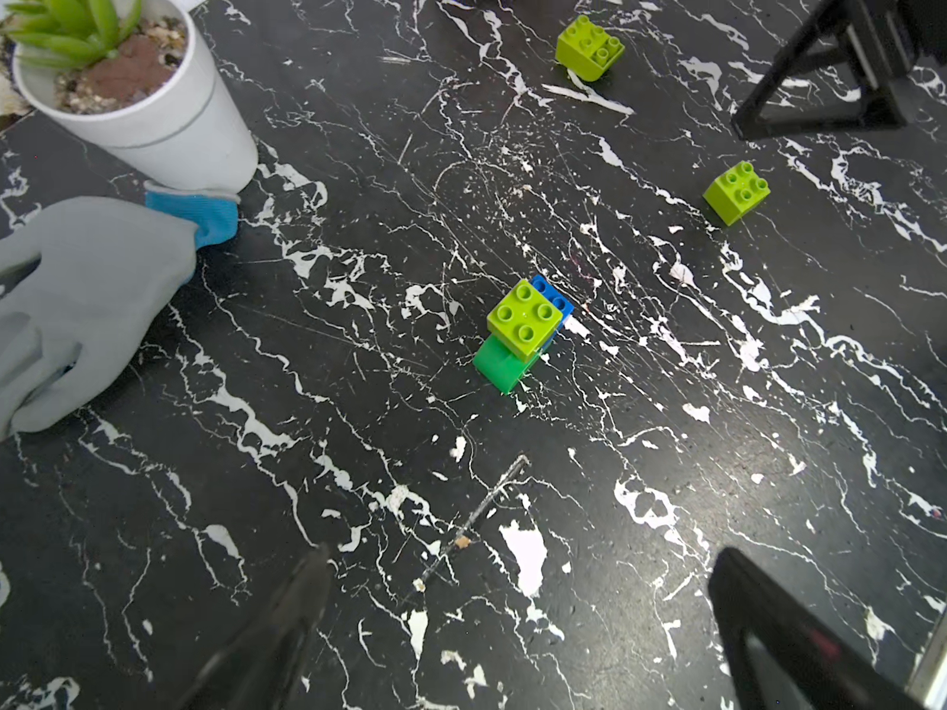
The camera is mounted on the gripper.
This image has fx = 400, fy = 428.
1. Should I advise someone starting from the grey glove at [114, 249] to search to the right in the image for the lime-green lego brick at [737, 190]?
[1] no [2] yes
2
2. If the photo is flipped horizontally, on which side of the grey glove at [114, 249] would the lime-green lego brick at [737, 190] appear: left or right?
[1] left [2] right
1
